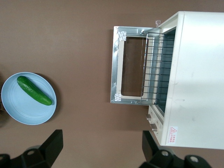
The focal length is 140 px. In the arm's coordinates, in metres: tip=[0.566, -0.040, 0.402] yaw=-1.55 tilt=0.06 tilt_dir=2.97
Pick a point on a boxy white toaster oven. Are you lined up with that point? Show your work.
Boxy white toaster oven: pixel (196, 80)
Spot straight below the gripper: (112, 80)
Offset right in the picture ≈ 0.216 m
Offset up in the picture ≈ 0.022 m
Picture right, in the arm's axes = (cos(yaw), sin(yaw)) = (cos(-1.55), sin(-1.55)) = (0.021, -1.000)
Picture up, in the arm's axes = (-sin(yaw), cos(yaw)) = (1.000, 0.021)
Move = offset right · picture right + offset up · picture up = 0.216 · (0.021, -1.000) + 0.022 · (1.000, 0.021) = (0.027, -0.216) m
Target = tip + move = (0.566, -0.040) + (0.027, -0.216) = (0.593, -0.256) m
Length of the move = √(0.027² + (-0.216)²) = 0.218 m
Lined up (within 0.02 m)? 0.218 ≥ 0.02, so no
